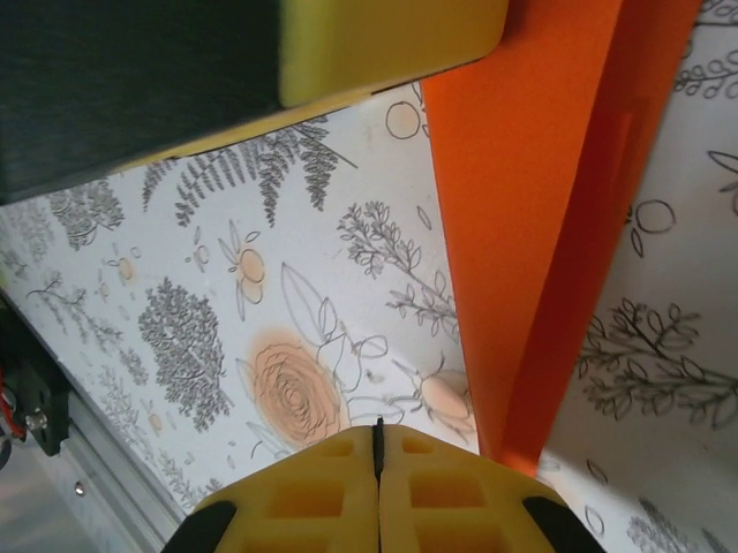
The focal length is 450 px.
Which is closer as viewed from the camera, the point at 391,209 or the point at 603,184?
the point at 603,184

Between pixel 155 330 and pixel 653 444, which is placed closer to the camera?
pixel 653 444

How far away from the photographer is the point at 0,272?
28.4 centimetres

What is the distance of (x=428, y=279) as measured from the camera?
0.103m

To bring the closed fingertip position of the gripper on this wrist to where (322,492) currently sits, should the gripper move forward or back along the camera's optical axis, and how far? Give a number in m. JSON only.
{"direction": "back", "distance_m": 0.022}

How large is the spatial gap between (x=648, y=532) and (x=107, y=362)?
0.749ft

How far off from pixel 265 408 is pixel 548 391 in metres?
0.097

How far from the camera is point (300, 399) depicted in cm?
14.1

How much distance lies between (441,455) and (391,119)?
6.9 cm

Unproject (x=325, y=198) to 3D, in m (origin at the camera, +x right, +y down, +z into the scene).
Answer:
(-0.012, -0.020, 0.115)

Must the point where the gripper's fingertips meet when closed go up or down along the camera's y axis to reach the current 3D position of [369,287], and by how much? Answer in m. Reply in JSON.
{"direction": "up", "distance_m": 0.033}

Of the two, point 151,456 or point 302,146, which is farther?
point 151,456

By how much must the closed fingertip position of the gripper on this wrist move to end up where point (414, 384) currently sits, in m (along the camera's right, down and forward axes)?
(0.009, -0.008, 0.020)

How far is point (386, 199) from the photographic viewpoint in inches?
4.13

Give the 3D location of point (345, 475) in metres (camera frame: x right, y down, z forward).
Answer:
(-0.004, 0.031, 0.070)

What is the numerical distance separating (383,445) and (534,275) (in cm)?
4.2

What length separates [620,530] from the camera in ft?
0.299

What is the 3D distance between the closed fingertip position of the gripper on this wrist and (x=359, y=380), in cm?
3.2

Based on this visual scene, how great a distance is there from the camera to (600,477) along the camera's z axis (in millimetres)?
91

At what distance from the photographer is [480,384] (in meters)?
0.098

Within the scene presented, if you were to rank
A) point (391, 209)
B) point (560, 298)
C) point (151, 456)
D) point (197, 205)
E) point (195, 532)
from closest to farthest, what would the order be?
point (195, 532)
point (560, 298)
point (391, 209)
point (197, 205)
point (151, 456)

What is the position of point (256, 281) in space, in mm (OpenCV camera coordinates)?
(-36, 2, 139)

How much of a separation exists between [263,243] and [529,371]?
0.082 metres

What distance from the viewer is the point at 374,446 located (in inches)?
3.10

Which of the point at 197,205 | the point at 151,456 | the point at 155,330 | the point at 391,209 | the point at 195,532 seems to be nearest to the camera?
the point at 195,532

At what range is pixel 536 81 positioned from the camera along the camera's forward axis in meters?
0.074

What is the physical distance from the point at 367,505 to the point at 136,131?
0.179 feet
